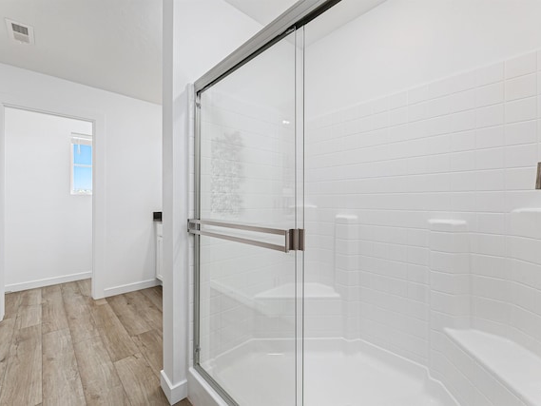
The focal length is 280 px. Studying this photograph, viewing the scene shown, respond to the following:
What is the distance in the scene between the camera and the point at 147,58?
2498mm

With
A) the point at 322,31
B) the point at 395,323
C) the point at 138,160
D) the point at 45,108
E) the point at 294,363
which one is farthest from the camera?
the point at 138,160

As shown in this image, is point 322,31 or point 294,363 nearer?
point 294,363

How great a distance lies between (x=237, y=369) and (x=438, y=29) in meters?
2.05

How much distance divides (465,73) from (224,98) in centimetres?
125

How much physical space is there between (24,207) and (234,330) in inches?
138

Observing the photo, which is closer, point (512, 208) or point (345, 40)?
point (512, 208)

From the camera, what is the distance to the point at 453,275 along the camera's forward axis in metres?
1.46

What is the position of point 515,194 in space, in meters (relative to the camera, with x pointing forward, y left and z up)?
(1.30, -1.12, 0.04)

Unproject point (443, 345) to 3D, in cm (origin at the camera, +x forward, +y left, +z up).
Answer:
(148, -90, -74)

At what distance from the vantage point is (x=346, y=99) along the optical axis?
2050 mm

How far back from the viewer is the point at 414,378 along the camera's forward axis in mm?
1605

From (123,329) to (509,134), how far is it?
2.93 meters

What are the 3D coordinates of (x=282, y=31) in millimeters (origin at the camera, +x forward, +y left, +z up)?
(1129, -49, 680)

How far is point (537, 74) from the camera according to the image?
1239 mm

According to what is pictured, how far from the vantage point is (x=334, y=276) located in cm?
203

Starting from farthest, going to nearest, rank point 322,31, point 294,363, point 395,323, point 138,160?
point 138,160
point 322,31
point 395,323
point 294,363

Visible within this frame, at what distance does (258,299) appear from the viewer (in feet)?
4.06

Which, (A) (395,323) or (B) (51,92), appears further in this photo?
(B) (51,92)

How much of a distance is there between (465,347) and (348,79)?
1748mm

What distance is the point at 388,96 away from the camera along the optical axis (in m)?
1.81

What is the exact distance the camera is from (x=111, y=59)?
2.50 metres

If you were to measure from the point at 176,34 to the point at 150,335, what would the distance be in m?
2.18
